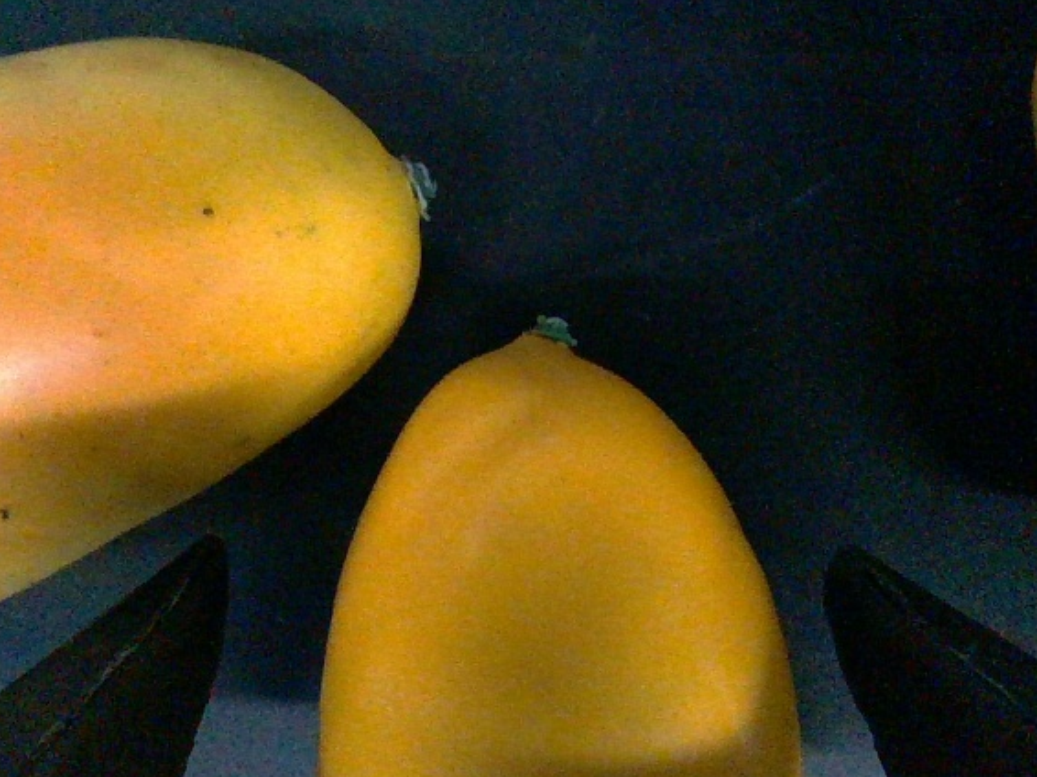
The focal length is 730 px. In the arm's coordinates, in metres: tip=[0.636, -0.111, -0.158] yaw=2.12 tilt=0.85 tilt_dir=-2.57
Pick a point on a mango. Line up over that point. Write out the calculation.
Mango: at (557, 618)
Where the gripper would land: (523, 567)
Error right in the picture: about 0.002 m
Error up in the picture: about -0.008 m
Picture right, in the arm's axes = (cos(yaw), sin(yaw)) = (cos(2.12), sin(2.12)) = (-0.522, 0.853)
Picture up, in the arm's axes = (-sin(yaw), cos(yaw)) = (-0.853, -0.522)
Move = error right * picture right + error up * picture up = 0.002 * (-0.522, 0.853) + (-0.008) * (-0.853, -0.522) = (0.006, 0.006) m
New position = tip + move = (0.636, -0.111) + (0.006, 0.006) = (0.642, -0.105) m
Distance to move = sqrt(0.006^2 + 0.006^2) = 0.008 m
Lined up before moving (within 0.02 m)? 0.008 < 0.02, so yes
